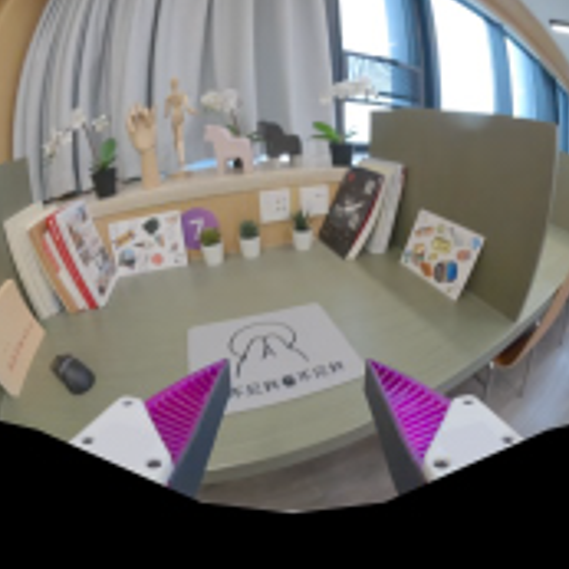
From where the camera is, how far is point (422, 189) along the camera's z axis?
0.615 metres

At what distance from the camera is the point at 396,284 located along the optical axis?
610mm

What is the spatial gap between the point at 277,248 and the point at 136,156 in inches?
23.93

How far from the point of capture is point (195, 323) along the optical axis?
52.7cm

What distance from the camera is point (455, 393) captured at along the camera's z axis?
1.077 m

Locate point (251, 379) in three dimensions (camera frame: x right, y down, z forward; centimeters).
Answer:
(-4.8, 14.1, 40.7)

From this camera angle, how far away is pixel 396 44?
1.079 m

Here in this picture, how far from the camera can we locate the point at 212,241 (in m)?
0.721

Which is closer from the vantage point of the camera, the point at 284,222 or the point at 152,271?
the point at 152,271

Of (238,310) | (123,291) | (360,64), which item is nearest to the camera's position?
(238,310)

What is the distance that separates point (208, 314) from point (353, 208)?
0.454 metres

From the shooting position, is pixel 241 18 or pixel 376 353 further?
pixel 241 18

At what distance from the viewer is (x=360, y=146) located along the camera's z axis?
49.43 inches

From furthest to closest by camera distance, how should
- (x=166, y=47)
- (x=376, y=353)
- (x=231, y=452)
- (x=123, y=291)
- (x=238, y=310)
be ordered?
(x=166, y=47), (x=123, y=291), (x=238, y=310), (x=376, y=353), (x=231, y=452)

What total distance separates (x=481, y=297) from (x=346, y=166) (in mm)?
544

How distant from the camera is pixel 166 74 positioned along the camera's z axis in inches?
30.14

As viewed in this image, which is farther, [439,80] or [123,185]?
[439,80]

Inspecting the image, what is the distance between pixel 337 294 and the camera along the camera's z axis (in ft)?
1.952

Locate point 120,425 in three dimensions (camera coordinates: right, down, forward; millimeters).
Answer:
(-60, 54, 83)

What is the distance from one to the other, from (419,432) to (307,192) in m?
0.764

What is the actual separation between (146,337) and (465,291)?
2.201ft

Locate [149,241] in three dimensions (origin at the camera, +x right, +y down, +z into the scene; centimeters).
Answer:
(-35.8, -10.5, 69.8)

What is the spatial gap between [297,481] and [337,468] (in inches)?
6.08
